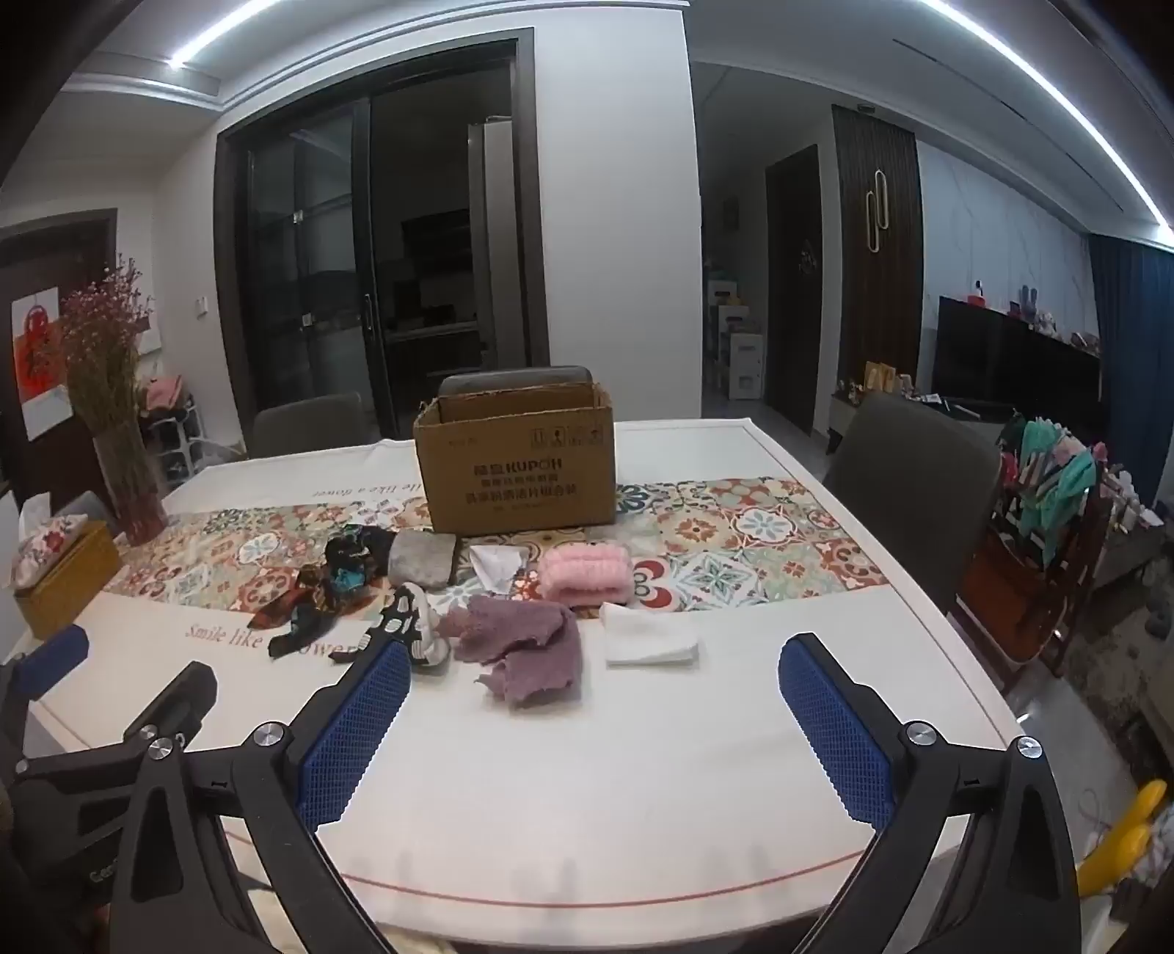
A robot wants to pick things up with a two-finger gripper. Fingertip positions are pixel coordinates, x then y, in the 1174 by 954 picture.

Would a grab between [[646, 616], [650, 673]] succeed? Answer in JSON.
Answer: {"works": true}

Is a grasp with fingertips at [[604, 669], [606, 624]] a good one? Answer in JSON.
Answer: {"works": false, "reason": "finger_hits_object"}

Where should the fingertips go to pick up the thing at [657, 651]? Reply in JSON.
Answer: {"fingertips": [[599, 646], [701, 644]]}

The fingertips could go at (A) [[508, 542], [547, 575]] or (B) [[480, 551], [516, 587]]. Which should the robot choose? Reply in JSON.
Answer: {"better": "B", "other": "blocked"}

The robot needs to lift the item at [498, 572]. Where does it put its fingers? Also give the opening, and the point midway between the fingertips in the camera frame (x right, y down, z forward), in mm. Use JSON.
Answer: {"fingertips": [[461, 575], [539, 558]], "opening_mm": 90, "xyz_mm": [-103, 67, 489]}

